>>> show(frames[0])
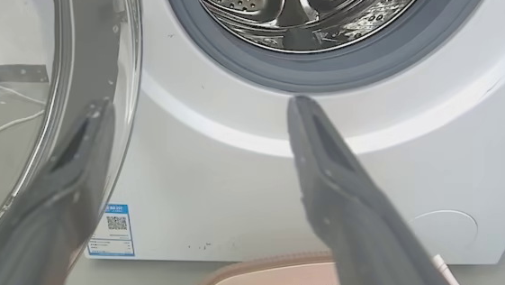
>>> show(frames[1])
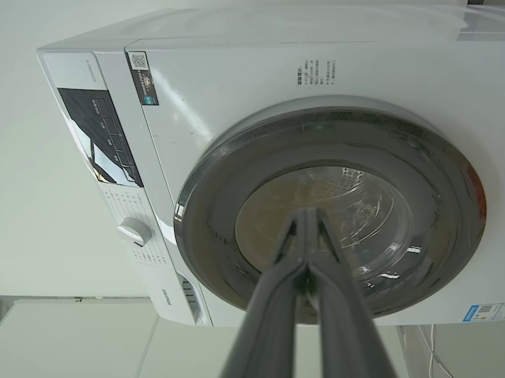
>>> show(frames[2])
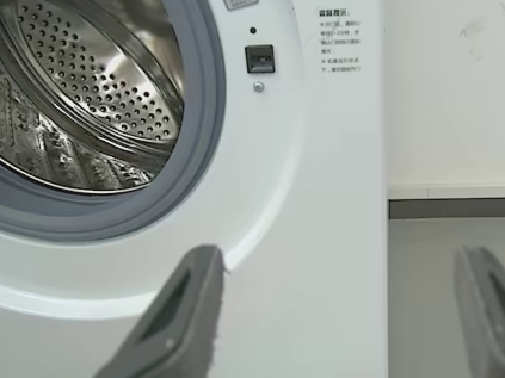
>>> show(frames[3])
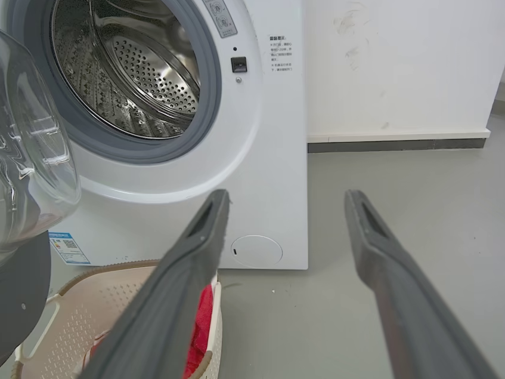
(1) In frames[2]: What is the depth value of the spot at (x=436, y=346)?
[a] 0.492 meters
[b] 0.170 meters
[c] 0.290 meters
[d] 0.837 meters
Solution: d
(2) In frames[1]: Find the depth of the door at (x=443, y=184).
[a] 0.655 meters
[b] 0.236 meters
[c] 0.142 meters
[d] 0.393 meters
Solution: d
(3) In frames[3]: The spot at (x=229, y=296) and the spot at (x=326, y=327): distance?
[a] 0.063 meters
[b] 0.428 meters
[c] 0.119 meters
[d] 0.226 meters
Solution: d
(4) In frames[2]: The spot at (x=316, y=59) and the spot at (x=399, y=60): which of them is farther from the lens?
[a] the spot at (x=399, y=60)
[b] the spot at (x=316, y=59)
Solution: a
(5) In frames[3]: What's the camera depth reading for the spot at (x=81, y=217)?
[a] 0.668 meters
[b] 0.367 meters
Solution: a
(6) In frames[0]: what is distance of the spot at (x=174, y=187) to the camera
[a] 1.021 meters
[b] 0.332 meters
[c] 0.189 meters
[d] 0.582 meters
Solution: d
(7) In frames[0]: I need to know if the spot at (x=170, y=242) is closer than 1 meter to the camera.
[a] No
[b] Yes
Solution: b
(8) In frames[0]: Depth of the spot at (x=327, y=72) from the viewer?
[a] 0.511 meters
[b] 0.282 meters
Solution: a
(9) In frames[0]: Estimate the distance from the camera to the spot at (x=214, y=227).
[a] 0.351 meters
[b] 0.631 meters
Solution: b
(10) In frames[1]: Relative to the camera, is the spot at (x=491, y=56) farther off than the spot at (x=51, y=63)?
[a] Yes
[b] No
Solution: b
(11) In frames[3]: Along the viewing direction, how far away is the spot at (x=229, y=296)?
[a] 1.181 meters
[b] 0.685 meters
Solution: b
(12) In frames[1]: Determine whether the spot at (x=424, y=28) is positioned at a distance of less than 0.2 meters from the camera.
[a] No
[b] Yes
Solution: a
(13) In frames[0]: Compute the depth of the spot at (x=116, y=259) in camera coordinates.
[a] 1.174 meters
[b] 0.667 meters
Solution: b
